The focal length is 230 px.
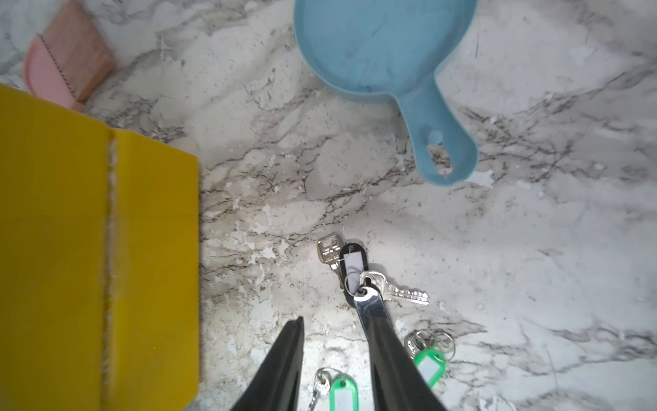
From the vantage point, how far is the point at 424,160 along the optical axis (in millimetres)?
156

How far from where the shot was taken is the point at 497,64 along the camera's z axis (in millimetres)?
177

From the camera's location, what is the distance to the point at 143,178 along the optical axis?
0.165m

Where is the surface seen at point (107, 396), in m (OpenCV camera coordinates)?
(-0.132, 0.106, 0.136)

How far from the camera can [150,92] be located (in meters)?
0.251

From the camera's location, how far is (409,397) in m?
0.055

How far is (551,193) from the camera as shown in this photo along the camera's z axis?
16.3 cm

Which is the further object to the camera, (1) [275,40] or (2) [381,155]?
(1) [275,40]

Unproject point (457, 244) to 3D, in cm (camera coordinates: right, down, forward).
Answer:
(9.6, 2.8, 17.3)

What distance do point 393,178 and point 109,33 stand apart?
1.201ft

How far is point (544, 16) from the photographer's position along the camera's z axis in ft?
0.566

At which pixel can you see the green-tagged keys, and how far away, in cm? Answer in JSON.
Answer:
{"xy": [343, 391], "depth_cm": 18.1}

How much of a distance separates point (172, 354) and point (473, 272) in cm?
23.6

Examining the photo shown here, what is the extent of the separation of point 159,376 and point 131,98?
262 mm

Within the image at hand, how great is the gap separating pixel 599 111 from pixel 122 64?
1.469 ft

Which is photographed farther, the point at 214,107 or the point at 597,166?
the point at 214,107

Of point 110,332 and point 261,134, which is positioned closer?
point 110,332

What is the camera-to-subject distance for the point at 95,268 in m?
0.134
